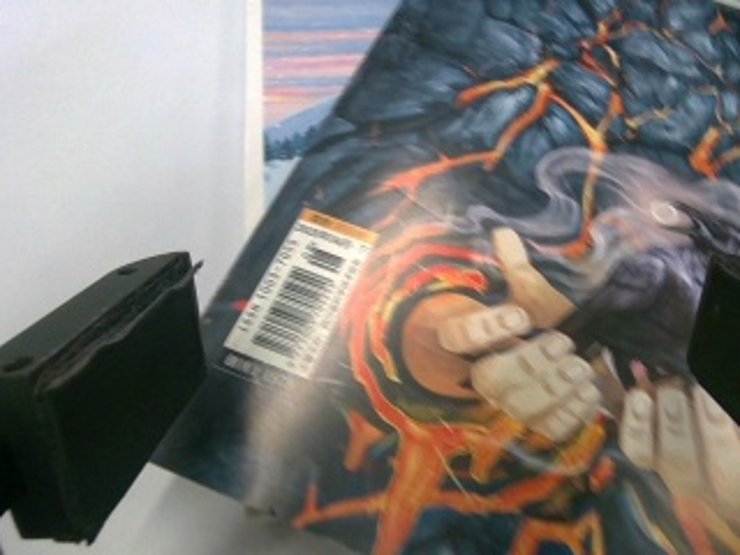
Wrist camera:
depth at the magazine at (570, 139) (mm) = 141
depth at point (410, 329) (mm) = 114
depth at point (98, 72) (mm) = 185
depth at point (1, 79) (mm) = 183
